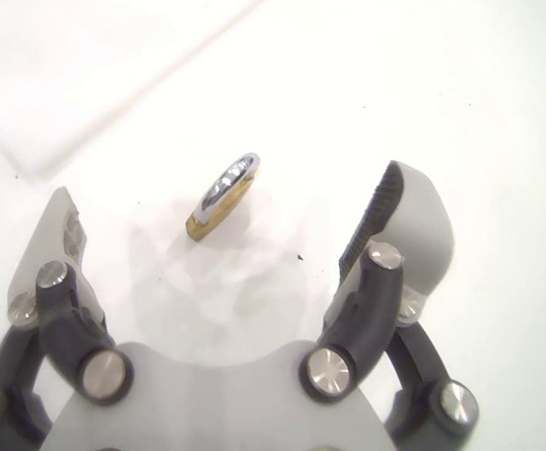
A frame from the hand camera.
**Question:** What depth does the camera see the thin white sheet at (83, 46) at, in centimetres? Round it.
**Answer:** 16

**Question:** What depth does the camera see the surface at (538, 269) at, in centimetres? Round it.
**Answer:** 22

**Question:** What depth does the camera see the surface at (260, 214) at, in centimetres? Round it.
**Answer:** 18

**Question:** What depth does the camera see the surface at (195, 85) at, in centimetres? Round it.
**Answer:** 18

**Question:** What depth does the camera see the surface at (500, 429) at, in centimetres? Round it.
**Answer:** 20

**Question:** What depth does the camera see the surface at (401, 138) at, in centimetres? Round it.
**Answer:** 21

